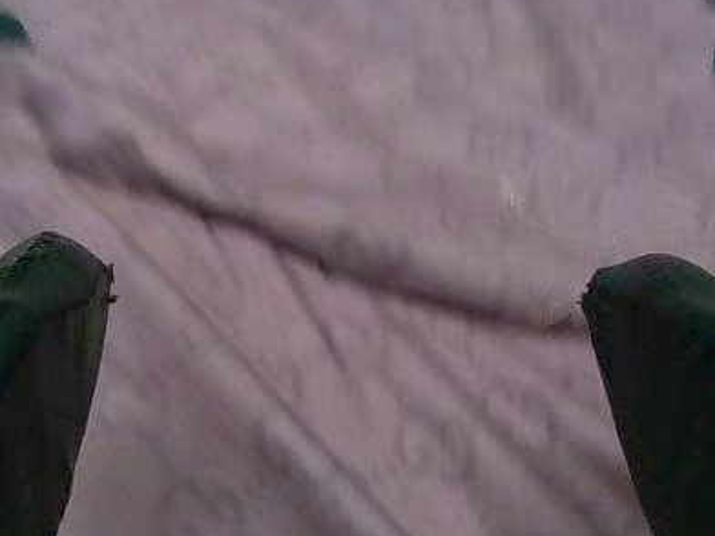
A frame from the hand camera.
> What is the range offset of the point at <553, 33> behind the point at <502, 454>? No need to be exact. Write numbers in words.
eight centimetres
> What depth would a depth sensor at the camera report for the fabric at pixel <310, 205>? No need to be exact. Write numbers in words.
eighteen centimetres
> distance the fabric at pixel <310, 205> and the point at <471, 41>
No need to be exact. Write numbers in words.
eight centimetres
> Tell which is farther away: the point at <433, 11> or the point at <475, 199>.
the point at <433, 11>
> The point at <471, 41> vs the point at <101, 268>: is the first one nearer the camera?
no
